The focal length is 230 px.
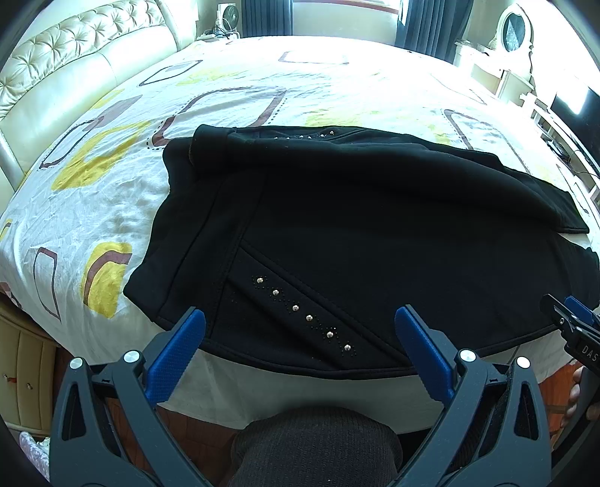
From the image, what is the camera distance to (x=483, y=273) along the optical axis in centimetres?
16.2

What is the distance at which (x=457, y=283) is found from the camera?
15.8 centimetres

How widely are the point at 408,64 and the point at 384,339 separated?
1025mm

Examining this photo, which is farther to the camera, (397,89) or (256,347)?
(397,89)

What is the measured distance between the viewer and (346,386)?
0.145m

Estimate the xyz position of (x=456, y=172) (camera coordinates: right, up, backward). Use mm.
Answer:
(152, 68, -180)

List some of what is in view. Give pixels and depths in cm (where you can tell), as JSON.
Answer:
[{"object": "tufted cream headboard", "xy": [75, 49]}, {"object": "bed", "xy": [263, 86], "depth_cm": 42.1}, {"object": "waist", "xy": [181, 243], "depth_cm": 17.4}]

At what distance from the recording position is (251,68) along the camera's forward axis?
1.682ft

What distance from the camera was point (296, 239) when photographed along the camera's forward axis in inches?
6.94

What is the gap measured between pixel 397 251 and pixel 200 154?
0.646ft

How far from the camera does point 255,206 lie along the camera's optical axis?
0.621 feet

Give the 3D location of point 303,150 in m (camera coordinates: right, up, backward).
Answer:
(0.004, 0.079, -0.188)

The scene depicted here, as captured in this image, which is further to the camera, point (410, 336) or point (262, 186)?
point (262, 186)

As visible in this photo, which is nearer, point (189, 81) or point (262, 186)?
point (262, 186)

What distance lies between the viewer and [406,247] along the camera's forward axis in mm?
175

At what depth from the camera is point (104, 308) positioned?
0.160m

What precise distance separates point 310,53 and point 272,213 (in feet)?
2.618

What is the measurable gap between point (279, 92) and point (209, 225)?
360 mm
